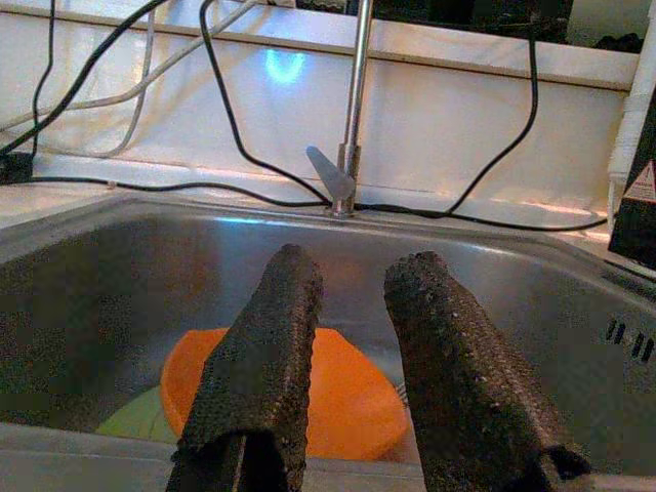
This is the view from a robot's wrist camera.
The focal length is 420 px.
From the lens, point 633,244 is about 425mm away.
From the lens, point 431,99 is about 524mm away.
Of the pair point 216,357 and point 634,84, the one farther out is point 634,84.
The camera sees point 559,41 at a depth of 514mm.
